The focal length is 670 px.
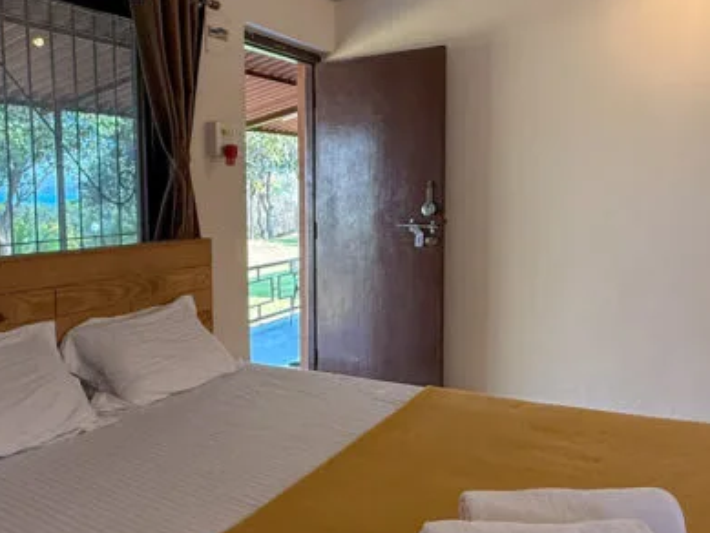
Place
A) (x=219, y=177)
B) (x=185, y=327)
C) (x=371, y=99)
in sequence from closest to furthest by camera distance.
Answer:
(x=185, y=327)
(x=219, y=177)
(x=371, y=99)

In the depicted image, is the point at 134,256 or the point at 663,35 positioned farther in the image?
the point at 663,35

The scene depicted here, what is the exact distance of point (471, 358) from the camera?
393cm

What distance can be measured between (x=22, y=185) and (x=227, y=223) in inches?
40.6

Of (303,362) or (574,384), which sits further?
(303,362)

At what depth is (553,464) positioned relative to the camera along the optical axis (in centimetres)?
171

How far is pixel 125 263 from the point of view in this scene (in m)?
2.52

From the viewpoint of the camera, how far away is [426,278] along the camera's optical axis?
3.85 m

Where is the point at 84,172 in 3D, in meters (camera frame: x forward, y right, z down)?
(2.71, -1.11, -0.39)

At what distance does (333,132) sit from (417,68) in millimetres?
633

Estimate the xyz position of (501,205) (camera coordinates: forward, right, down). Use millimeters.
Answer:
(3750, 800, -337)

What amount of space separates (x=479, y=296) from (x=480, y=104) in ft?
3.51

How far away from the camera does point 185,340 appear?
97.0 inches

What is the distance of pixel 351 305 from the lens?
13.5ft

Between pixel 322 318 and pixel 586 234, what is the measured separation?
64.7 inches

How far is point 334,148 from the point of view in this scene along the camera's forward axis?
406cm

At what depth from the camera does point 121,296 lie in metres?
2.50

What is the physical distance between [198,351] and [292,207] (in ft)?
11.3

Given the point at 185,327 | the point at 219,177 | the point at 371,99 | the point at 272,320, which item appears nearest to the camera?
the point at 185,327

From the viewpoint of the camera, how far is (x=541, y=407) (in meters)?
2.16

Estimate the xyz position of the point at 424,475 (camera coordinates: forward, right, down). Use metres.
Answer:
(1.63, 0.17, 0.51)

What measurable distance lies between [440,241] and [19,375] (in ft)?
8.06

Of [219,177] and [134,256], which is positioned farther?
[219,177]
